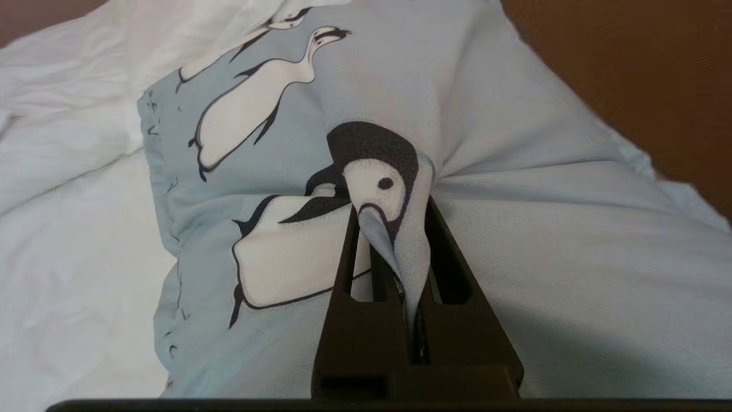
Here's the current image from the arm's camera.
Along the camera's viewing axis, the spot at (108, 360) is 64.4 cm out.
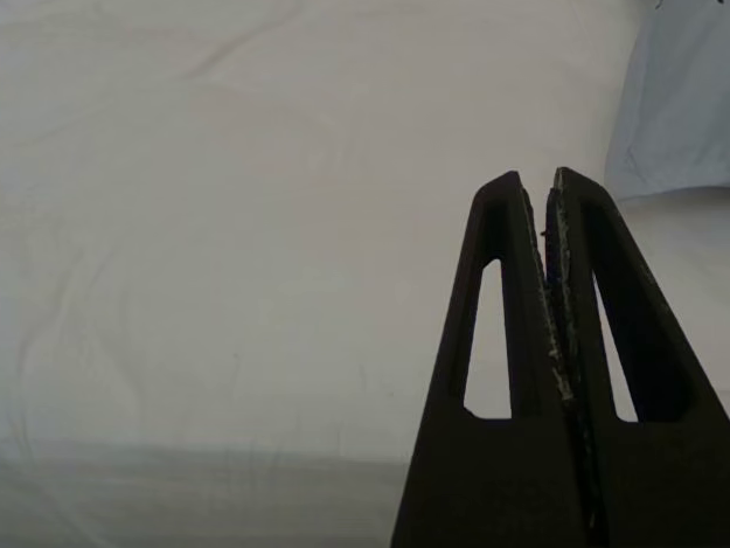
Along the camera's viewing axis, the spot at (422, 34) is 65.8 cm out.
